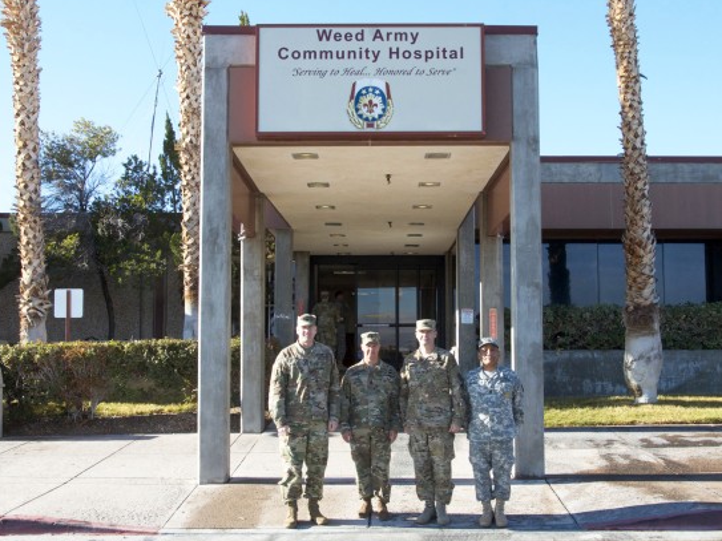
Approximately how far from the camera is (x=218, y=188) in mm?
10076

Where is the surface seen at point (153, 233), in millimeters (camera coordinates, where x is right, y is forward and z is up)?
(-6258, 25895, 1124)

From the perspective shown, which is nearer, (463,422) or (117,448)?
(463,422)

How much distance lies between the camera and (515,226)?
33.2 ft

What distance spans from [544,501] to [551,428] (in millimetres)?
4954

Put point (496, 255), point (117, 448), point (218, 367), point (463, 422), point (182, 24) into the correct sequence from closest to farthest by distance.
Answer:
point (463, 422), point (218, 367), point (117, 448), point (496, 255), point (182, 24)

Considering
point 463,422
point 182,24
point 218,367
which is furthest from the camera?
point 182,24

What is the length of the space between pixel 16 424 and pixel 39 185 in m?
5.94

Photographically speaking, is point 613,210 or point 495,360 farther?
point 613,210

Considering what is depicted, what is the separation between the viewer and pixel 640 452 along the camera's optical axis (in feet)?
37.4

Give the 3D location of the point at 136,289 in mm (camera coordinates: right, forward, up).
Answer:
(-6981, 26676, -578)

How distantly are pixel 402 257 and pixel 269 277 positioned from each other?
4.36 metres

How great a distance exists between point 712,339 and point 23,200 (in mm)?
15175

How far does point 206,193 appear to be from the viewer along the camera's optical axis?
10056 mm

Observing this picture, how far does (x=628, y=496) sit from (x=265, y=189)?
7.25 m

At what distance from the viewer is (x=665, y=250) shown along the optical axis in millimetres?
20763

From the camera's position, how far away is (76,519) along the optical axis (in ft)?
26.8

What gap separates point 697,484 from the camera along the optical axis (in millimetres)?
9362

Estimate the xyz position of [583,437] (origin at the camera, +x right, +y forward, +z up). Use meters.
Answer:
(3.33, 12.72, -2.52)

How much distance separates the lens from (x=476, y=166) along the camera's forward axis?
11709 mm

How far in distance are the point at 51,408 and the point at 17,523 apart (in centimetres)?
651

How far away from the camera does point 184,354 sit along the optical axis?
14.5 metres
